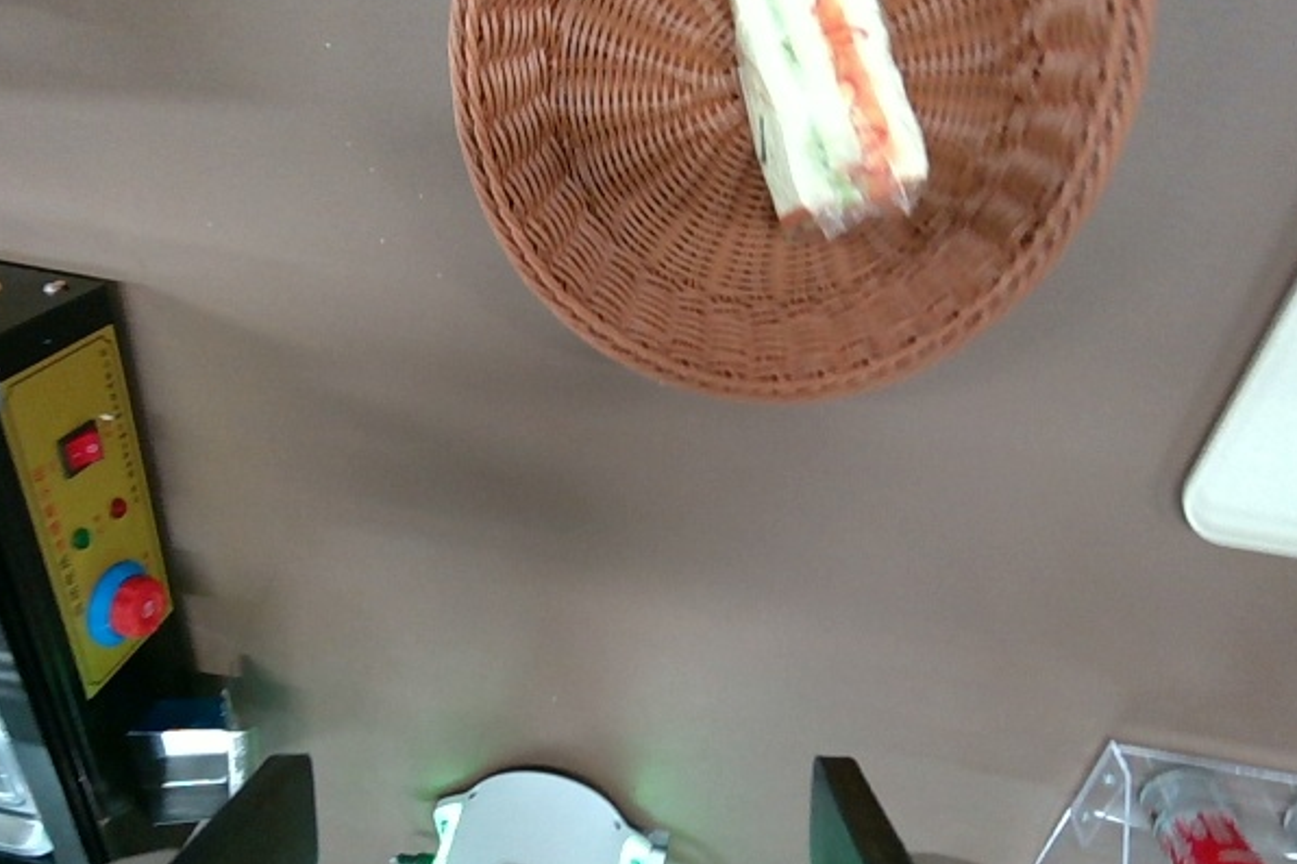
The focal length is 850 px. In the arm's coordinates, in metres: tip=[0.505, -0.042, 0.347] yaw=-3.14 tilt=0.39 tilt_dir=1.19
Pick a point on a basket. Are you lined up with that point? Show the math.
Basket: at (606, 138)
Where the gripper would land: (699, 282)
Offset right in the image ~ -0.049 m
Offset up in the image ~ 0.072 m
Image right, in the arm's axes = (cos(yaw), sin(yaw)) = (cos(-3.14), sin(-3.14)) = (-1.000, -0.002)
Image up, in the arm's axes = (-sin(yaw), cos(yaw)) = (0.002, -1.000)
Move = offset right * image right + offset up * image up = -0.049 * (-1.000, -0.002) + 0.072 * (0.002, -1.000) = (0.049, -0.072) m
New position = tip + move = (0.505, -0.042) + (0.049, -0.072) = (0.554, -0.114) m
Length of the move = sqrt(0.049**2 + (-0.072)**2) = 0.087 m
Lined up (within 0.02 m)? 0.087 >= 0.02, so no
